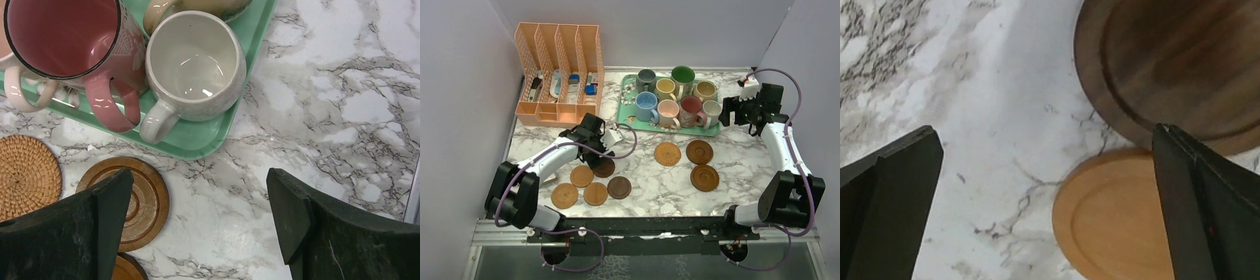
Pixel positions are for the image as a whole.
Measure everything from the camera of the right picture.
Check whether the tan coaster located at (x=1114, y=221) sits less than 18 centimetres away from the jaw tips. yes
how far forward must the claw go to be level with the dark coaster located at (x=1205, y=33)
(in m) 0.029
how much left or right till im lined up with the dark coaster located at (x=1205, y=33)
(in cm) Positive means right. 5.5
